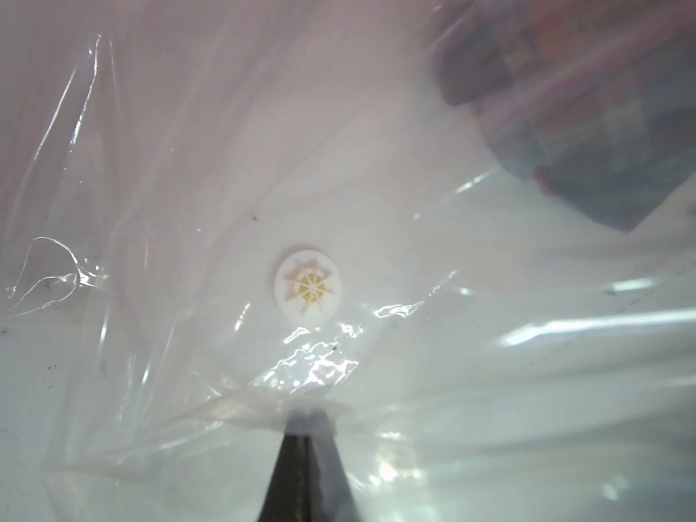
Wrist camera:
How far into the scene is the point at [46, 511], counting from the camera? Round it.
Approximately 0.19 metres.
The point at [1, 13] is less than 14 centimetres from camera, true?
No.
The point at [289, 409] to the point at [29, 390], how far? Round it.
Somewhere around 0.17 metres.
